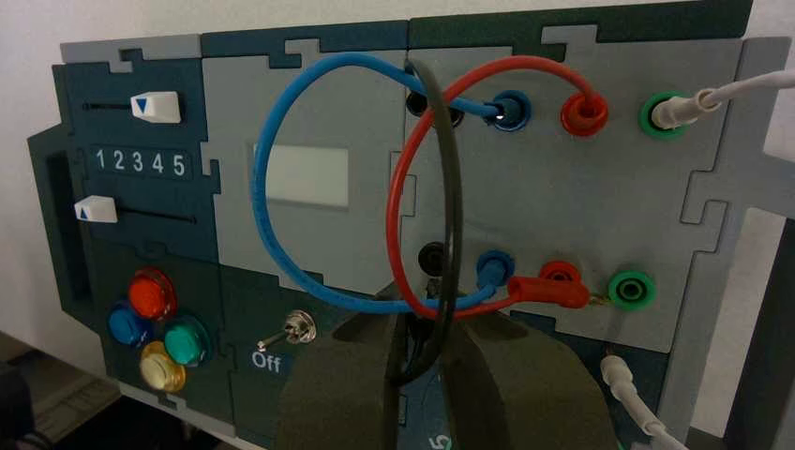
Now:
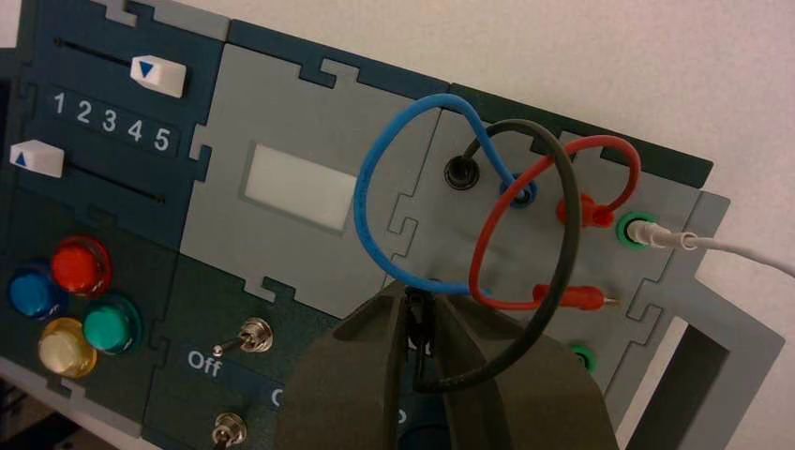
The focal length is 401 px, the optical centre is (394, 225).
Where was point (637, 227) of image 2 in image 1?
[659, 110]
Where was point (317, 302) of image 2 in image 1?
[345, 283]
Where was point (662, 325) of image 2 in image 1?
[732, 224]
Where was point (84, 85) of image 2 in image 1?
[113, 137]
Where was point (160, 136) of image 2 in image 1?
[177, 162]
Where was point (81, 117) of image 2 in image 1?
[118, 165]
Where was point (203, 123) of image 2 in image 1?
[205, 139]
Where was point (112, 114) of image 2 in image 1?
[137, 155]
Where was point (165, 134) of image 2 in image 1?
[180, 159]
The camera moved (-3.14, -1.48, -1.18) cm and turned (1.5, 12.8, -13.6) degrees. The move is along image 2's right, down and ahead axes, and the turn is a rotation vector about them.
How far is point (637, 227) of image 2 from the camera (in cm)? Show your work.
Match in image 1: (659, 110)
Lens distortion: small
Without the rotation = (659, 110) rotated by (-1.5, -12.8, 13.6) degrees = (560, 181)
Shift in x = 560 − 637 = -77 px
Pixels from centre = 560 − 394 = 166 px
Depth = (focal length × move right − pixels from centre × move ahead) / shift = (401 × (-3.14) − 166 × (-1.18)) / (-77) = (-1259.14 − (-195.88)) / (-77) = -1063.26 / (-77) = 13.8 cm
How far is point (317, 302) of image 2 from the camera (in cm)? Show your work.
Match in image 1: (345, 283)
Lens distortion: small
Without the rotation = (345, 283) rotated by (-1.5, -12.8, 13.6) degrees = (236, 272)
Shift in x = 236 − 317 = -81 px
Pixels from centre = 236 − 394 = -158 px
Depth = (focal length × move right − pixels from centre × move ahead) / shift = (401 × (-3.14) − (-158) × (-1.18)) / (-81) = (-1259.14 − 186.44) / (-81) = -1445.58 / (-81) = 17.8 cm
